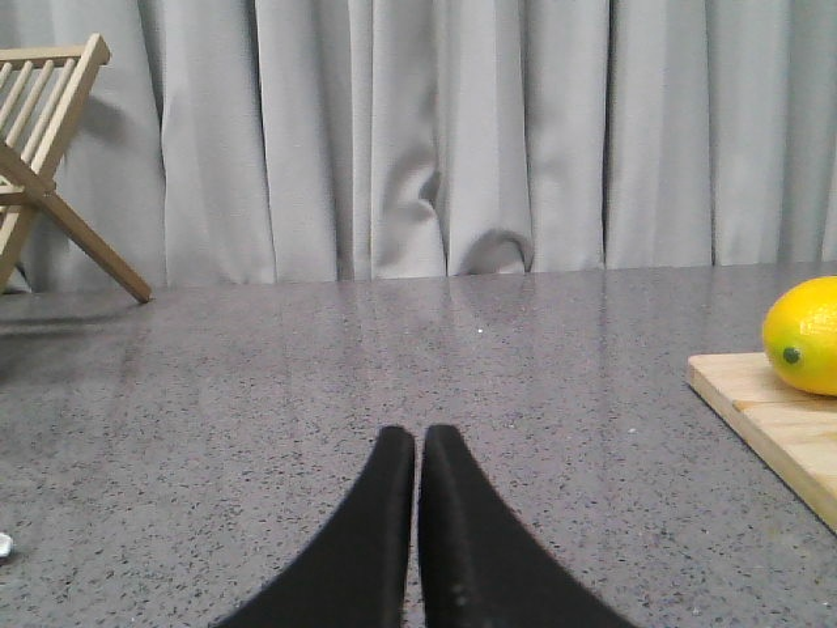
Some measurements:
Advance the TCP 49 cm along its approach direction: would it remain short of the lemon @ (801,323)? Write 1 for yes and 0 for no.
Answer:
0
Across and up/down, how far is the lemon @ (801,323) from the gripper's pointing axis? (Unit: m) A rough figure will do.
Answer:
right by 0.20, down by 0.06
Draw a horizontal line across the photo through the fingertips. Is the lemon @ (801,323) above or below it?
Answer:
above
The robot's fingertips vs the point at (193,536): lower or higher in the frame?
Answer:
higher
